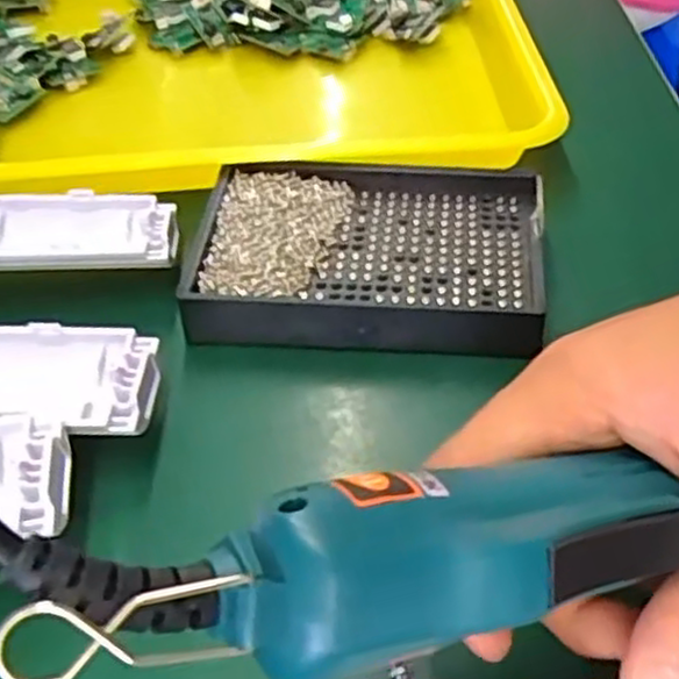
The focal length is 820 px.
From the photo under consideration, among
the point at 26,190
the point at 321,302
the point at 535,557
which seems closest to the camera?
the point at 535,557

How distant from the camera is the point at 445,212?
351 millimetres

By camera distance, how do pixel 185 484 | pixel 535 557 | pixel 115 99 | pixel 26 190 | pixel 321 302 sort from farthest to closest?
pixel 115 99
pixel 26 190
pixel 321 302
pixel 185 484
pixel 535 557

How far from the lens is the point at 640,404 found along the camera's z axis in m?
0.183

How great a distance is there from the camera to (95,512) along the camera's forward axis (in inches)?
10.90

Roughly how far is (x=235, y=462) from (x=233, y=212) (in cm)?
10.9

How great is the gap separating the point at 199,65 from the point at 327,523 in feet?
1.213

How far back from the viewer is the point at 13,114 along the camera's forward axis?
1.377ft

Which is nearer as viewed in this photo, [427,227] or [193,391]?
[193,391]

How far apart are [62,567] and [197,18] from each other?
389mm

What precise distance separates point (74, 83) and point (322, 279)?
8.00 inches

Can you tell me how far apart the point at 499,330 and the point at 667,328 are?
0.114 m

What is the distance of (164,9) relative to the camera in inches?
19.06

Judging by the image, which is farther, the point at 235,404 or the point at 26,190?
the point at 26,190

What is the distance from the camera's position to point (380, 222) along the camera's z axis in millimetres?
349

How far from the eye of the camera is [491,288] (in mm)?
318

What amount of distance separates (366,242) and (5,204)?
5.71 inches

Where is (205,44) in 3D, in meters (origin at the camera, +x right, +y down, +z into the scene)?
(-0.072, -0.161, 0.468)

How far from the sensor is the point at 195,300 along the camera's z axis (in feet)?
1.014

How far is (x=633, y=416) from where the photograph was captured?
18.4cm

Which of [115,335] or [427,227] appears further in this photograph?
[427,227]

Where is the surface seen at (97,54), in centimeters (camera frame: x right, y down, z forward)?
(-12.5, -14.9, 45.4)

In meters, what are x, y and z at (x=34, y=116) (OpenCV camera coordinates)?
(-0.147, -0.108, 0.426)
